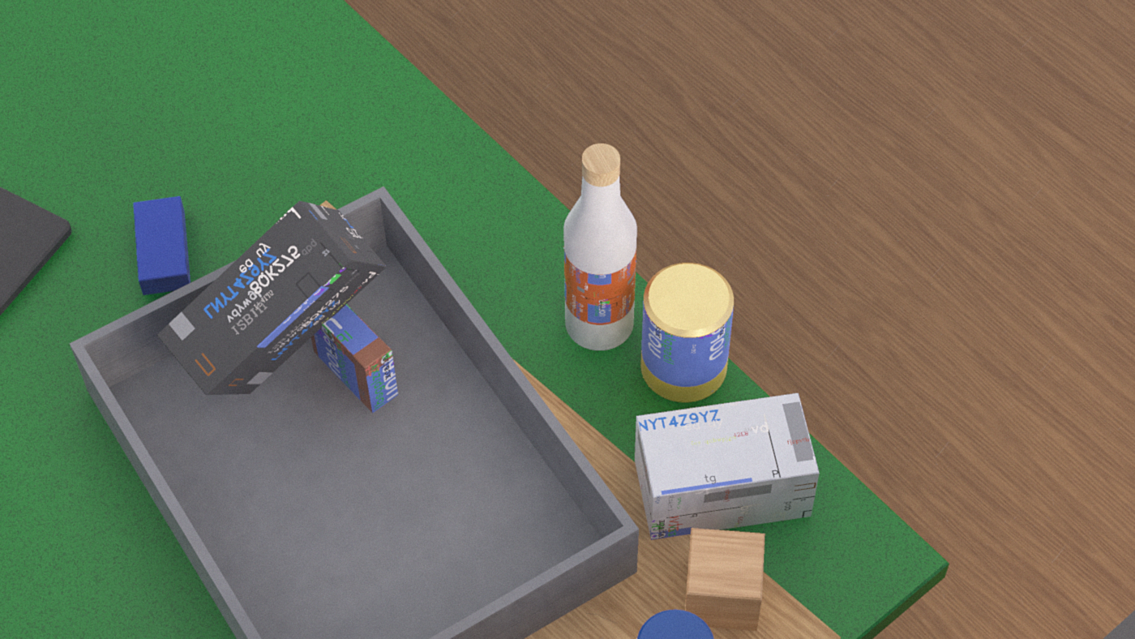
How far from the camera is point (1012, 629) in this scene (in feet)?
8.343

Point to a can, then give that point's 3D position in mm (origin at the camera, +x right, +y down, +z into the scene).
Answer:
(686,332), at (96, 10, 1664)

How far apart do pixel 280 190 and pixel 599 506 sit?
1.524 ft

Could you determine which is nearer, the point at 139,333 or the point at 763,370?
the point at 139,333

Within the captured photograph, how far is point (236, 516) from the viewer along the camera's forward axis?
66.64 inches

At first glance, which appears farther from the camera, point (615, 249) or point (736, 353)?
point (736, 353)

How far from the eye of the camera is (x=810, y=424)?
270.8 centimetres

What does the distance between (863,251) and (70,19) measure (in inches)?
49.57

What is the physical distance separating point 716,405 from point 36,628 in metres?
0.574

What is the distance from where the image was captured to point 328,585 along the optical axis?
5.437 ft

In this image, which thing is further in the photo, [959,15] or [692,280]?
[959,15]

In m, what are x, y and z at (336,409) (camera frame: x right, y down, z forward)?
(-0.197, 0.077, 1.749)

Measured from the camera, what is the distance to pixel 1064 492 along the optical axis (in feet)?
8.691

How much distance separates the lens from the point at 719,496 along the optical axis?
1.637 meters

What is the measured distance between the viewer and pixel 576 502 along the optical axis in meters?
1.694

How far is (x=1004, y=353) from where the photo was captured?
276.7cm

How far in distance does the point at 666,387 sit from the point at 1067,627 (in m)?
1.022

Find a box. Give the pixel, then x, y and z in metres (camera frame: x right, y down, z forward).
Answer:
(357, 358), at (-0.173, 0.032, 1.692)

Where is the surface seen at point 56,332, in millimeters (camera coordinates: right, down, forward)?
(-448, 11, 1800)
